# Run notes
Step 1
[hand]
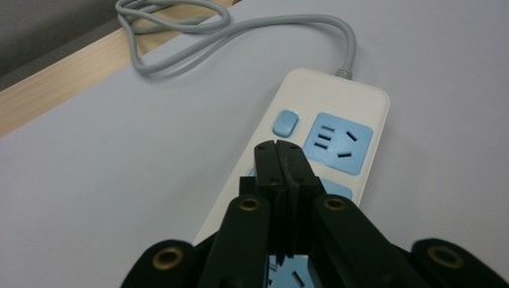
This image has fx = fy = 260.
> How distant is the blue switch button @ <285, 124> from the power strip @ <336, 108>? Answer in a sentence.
From the power strip @ <336, 108> to the blue switch button @ <285, 124> it is 4 centimeters.
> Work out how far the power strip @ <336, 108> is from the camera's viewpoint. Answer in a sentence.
In this image, the depth of the power strip @ <336, 108> is roughly 17 centimeters.
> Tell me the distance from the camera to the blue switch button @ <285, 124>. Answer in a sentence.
The camera is separated from the blue switch button @ <285, 124> by 16 centimeters.
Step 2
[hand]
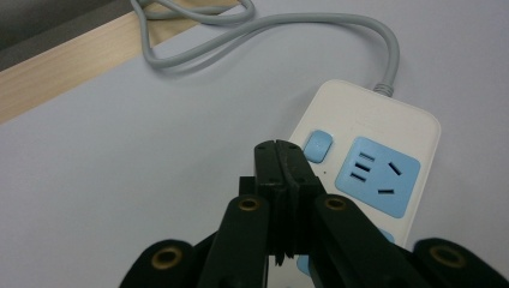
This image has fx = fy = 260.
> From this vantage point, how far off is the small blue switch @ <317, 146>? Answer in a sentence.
The small blue switch @ <317, 146> appears at a camera distance of 14 centimeters.
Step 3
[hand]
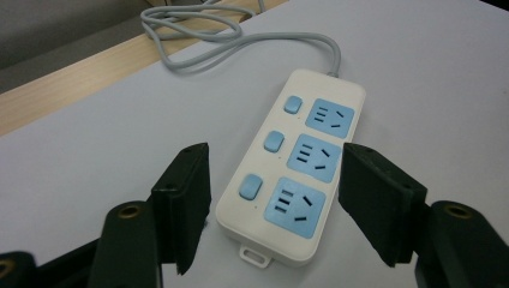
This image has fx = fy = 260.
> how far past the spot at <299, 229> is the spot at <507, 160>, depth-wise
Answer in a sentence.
Subtracting the depth of the spot at <299, 229> from that of the spot at <507, 160> gives 6 centimeters.
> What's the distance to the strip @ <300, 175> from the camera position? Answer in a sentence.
From the lens, the strip @ <300, 175> is about 19 centimeters away.
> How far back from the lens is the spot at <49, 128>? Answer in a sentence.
The depth at the spot at <49, 128> is 26 centimeters.
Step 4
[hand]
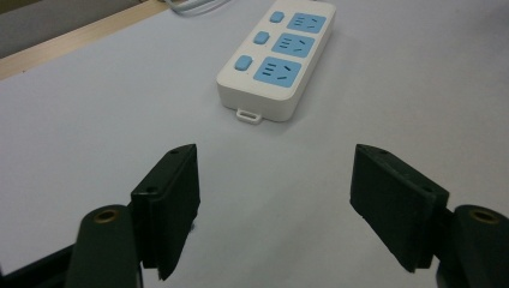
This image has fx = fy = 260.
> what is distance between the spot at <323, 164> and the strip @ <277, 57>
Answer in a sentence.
Measured in 3D, the distance from the spot at <323, 164> to the strip @ <277, 57> is 11 centimeters.
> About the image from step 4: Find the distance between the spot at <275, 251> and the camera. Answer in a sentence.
The distance between the lens and the spot at <275, 251> is 17 centimeters.
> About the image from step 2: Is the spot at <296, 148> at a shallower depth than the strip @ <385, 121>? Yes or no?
Yes
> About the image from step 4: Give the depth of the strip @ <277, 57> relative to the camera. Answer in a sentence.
The strip @ <277, 57> appears at a camera distance of 24 centimeters.
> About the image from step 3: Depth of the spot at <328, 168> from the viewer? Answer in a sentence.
Seen from the camera, the spot at <328, 168> lies at a depth of 19 centimeters.
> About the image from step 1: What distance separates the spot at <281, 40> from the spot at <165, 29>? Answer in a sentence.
The 3D distance between the spot at <281, 40> and the spot at <165, 29> comes to 13 centimeters.
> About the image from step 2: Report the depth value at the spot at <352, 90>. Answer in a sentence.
The spot at <352, 90> sits 16 centimeters from the camera.
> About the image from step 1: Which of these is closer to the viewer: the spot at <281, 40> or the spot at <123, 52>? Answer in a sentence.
Looking at the spot at <281, 40> and the spot at <123, 52>, what sits nearer the lens is the spot at <281, 40>.
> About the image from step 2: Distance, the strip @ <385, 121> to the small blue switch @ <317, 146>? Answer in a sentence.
Between the strip @ <385, 121> and the small blue switch @ <317, 146>, the distance is 4 centimeters.
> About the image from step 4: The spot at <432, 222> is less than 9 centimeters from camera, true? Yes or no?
Yes
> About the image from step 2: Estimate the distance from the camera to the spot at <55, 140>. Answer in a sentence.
The photo places the spot at <55, 140> at a depth of 19 centimeters.
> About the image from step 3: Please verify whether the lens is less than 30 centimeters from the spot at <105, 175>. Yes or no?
Yes
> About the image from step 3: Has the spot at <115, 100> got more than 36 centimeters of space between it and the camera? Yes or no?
No
